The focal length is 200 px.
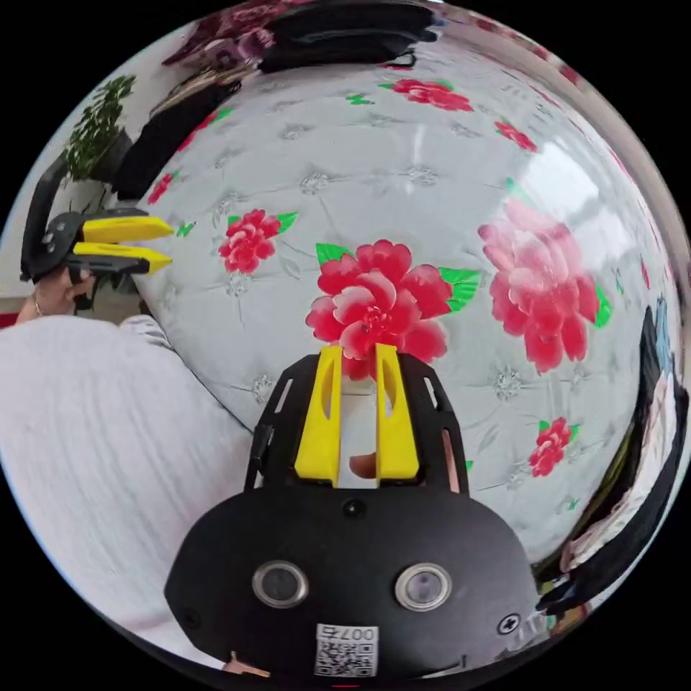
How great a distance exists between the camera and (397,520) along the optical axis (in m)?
0.04
